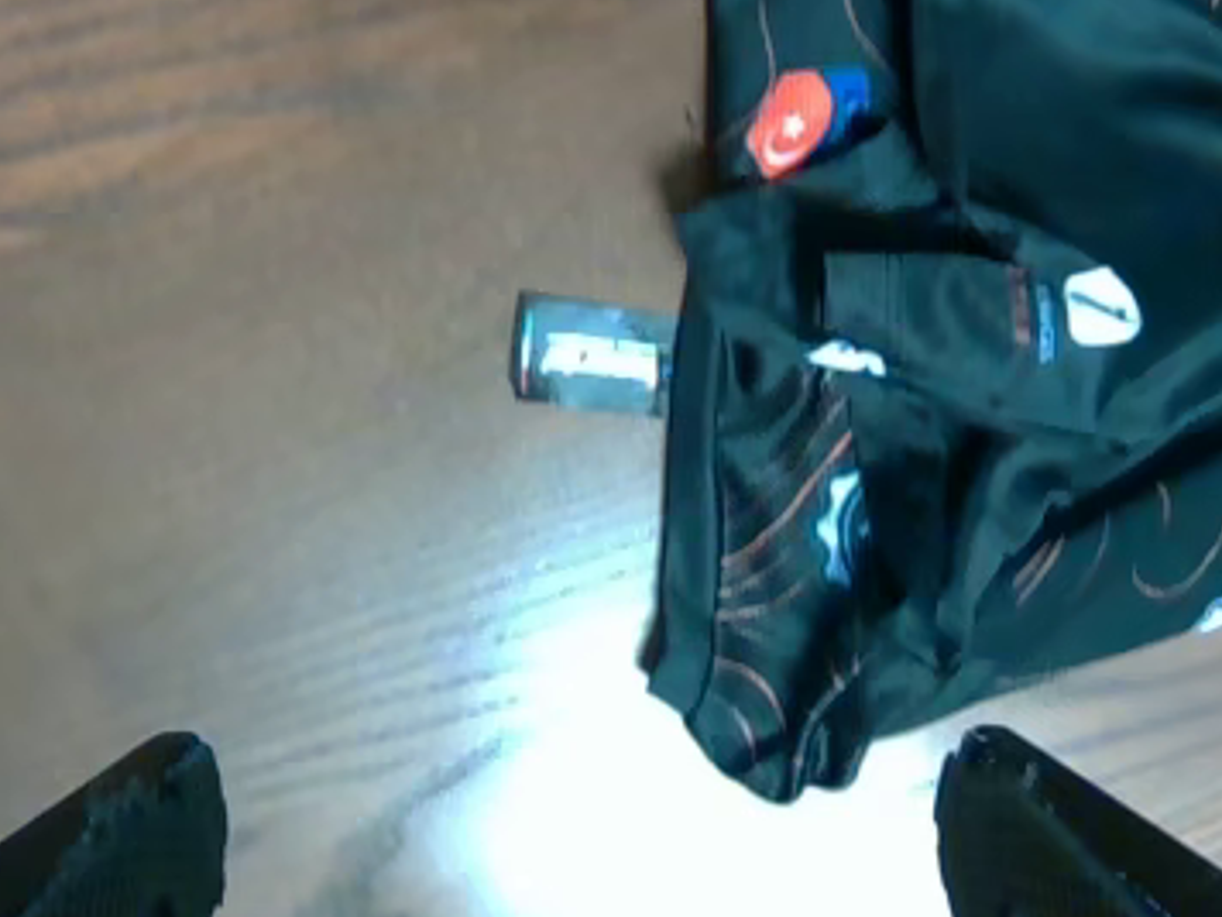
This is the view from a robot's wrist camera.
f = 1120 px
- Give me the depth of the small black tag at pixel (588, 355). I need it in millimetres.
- Around 324 mm.
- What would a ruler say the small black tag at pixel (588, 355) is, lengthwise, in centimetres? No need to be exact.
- I'd say 5 cm.
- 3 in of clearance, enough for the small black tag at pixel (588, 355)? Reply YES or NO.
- YES
